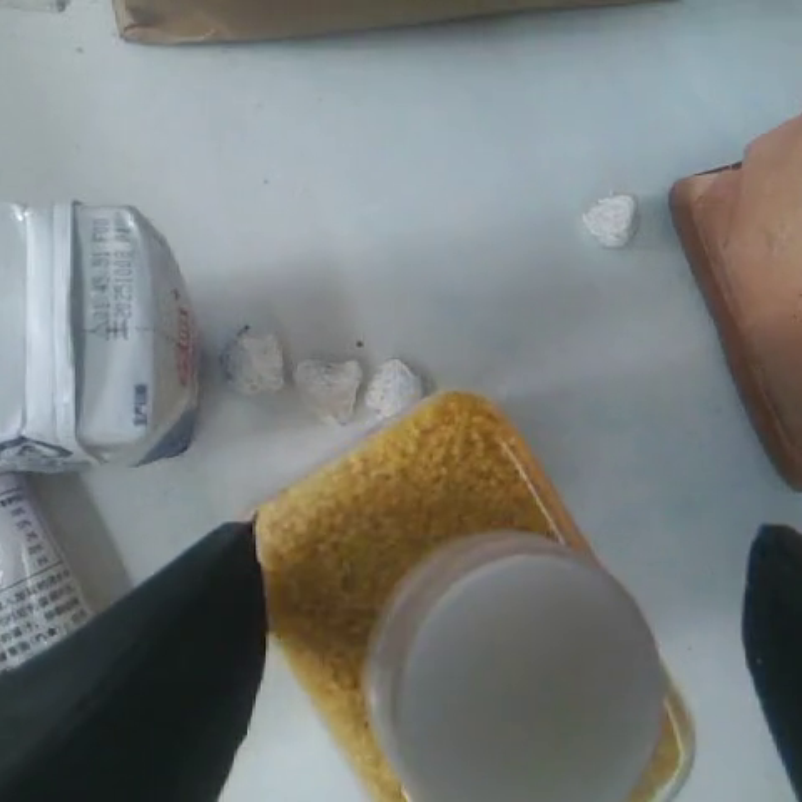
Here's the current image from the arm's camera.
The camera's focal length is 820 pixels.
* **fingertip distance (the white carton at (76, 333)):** 9.0 centimeters
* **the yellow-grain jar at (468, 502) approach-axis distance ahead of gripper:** 1.3 centimeters
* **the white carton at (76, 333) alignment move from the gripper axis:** left 7.7 centimeters, up 2.5 centimeters
